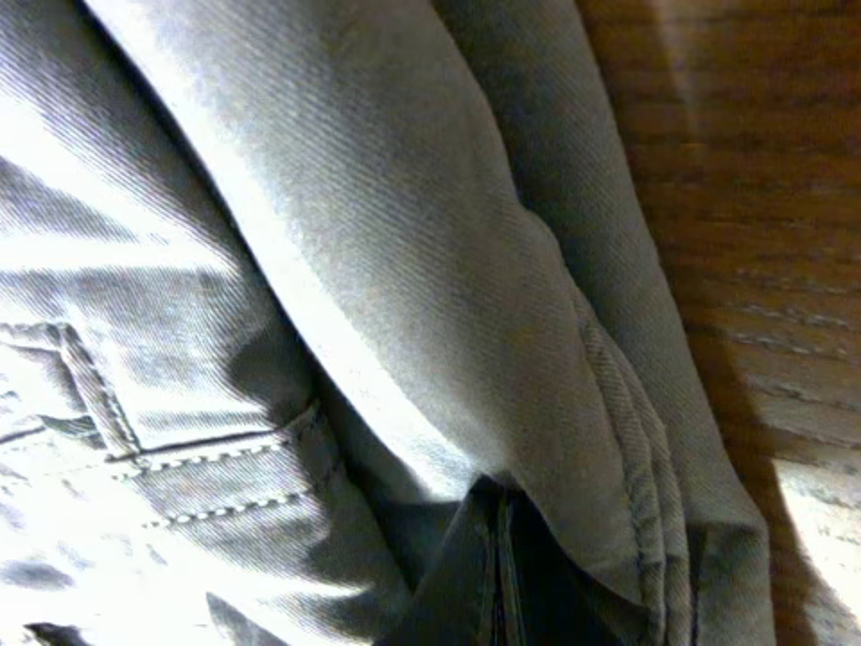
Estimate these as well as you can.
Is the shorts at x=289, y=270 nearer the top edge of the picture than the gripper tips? Yes.
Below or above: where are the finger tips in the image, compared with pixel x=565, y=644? The finger tips appear above pixel x=565, y=644 in the image.
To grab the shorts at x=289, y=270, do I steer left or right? That's left.
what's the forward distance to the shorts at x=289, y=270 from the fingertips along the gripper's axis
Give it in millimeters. It's 8 mm.
